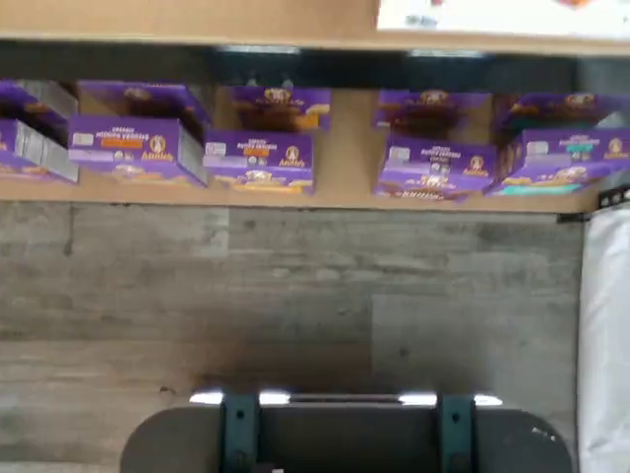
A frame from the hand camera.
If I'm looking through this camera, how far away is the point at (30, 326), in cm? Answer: 99.6 cm
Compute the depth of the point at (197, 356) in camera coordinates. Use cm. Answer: 99.1 cm
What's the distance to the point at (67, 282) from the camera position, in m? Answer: 1.001 m
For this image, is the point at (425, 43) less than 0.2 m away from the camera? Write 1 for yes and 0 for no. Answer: 0
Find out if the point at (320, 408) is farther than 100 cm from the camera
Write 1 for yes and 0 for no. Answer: 0
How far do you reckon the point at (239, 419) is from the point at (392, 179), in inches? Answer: 14.4 in
